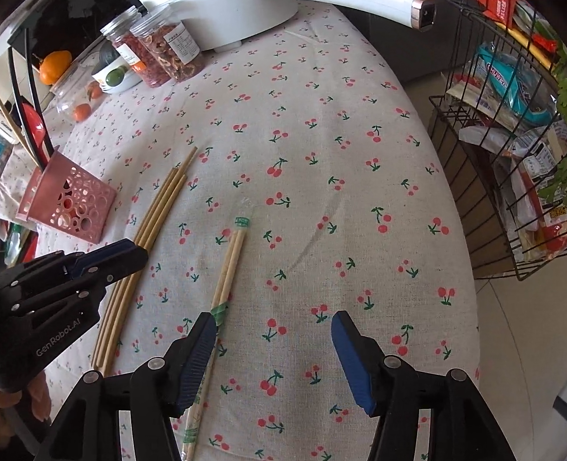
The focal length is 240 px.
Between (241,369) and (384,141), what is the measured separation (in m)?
0.197

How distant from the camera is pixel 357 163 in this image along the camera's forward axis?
6.61 inches

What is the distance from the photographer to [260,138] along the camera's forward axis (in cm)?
19.8

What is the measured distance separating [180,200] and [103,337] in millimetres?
155

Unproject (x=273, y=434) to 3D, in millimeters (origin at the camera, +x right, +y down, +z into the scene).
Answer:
(-5, 129, 111)

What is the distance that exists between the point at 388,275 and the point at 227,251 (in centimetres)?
10.9

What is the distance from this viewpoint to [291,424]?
0.369ft

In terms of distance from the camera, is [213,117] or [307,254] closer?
[307,254]

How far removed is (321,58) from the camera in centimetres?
22.3

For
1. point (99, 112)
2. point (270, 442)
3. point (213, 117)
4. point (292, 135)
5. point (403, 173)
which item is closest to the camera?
point (270, 442)

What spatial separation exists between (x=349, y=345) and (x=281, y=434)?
87 millimetres

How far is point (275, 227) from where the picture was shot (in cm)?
16.6

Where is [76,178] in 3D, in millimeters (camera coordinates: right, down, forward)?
(-205, -60, 168)

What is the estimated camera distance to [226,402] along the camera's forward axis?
0.419 feet

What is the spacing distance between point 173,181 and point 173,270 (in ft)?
0.269

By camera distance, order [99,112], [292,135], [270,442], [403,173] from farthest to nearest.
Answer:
1. [99,112]
2. [292,135]
3. [403,173]
4. [270,442]

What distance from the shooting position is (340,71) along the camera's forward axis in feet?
0.686

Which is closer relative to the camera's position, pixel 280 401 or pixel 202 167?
pixel 280 401

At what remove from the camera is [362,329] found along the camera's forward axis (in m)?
0.128

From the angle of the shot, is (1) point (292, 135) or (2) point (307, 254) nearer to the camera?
(2) point (307, 254)

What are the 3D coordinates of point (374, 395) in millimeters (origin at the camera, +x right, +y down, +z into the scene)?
(31, 54, 62)

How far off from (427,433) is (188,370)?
149 mm

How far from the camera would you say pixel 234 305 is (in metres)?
0.154
